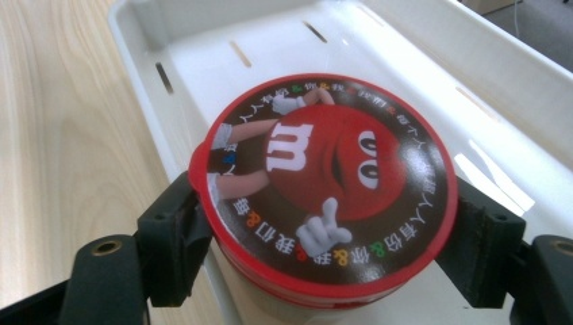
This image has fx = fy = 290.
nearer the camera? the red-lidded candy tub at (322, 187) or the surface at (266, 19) The red-lidded candy tub at (322, 187).
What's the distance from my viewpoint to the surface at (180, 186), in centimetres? 8.2cm.
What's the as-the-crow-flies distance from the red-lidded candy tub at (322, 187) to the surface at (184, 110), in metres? 0.137m.
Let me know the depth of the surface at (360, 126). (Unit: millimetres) 84mm.
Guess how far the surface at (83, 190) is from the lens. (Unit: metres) 0.193m.
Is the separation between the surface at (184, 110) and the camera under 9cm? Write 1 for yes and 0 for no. 0
